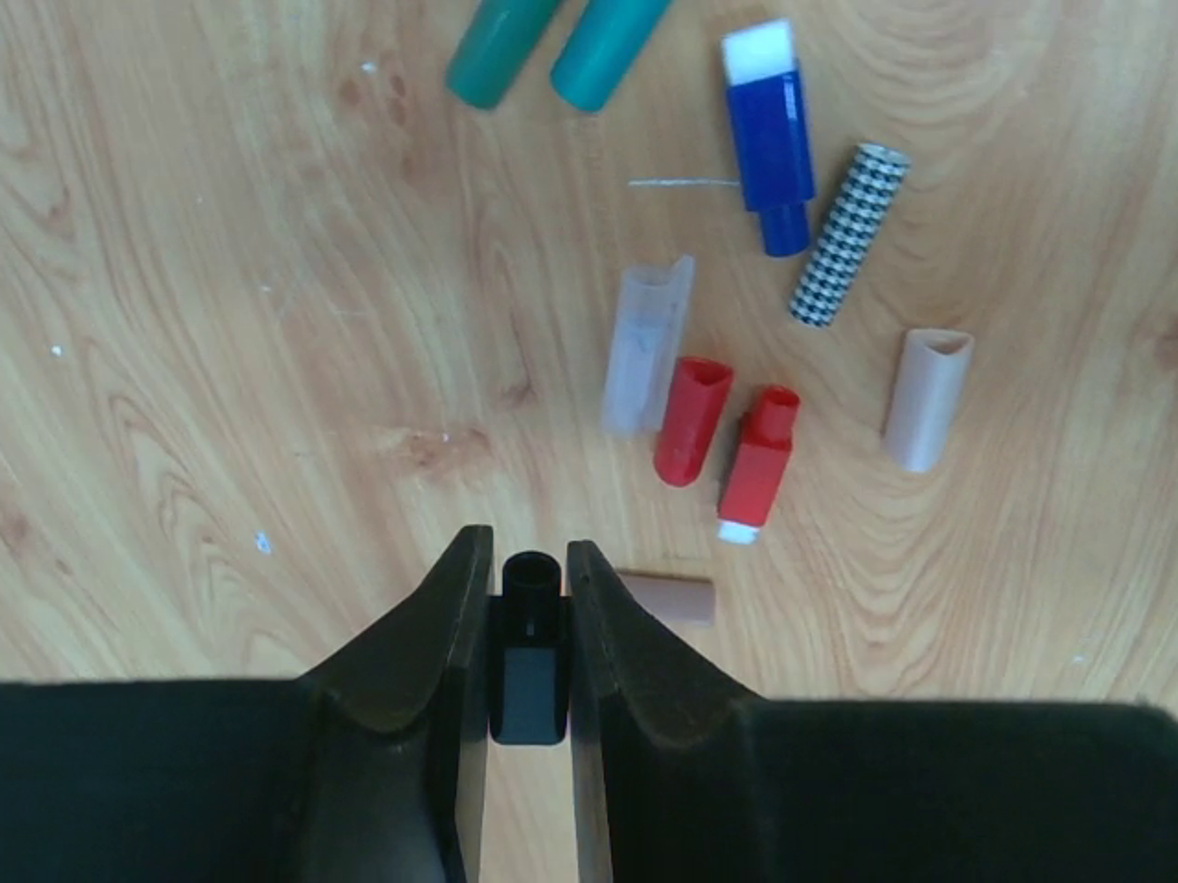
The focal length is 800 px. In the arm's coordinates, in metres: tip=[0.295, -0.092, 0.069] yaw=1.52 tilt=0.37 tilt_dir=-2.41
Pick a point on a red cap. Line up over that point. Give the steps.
Red cap: pixel (700, 381)
Where the gripper would land: (596, 393)
Gap right in the image: about 0.024 m
Gap up in the image: about 0.011 m
Image right, in the arm's axes = (cos(yaw), sin(yaw)) = (cos(1.52), sin(1.52)) = (0.051, 0.999)
Image up, in the arm's axes = (-sin(yaw), cos(yaw)) = (-0.999, 0.051)
Move = gap right * image right + gap up * image up = 0.024 * (0.051, 0.999) + 0.011 * (-0.999, 0.051) = (-0.010, 0.025) m
New position = tip + move = (0.295, -0.092) + (-0.010, 0.025) = (0.285, -0.067) m
Distance to move = sqrt((-0.010)^2 + 0.025^2) = 0.027 m
Lined up already (within 0.02 m)? 0.027 >= 0.02, so no
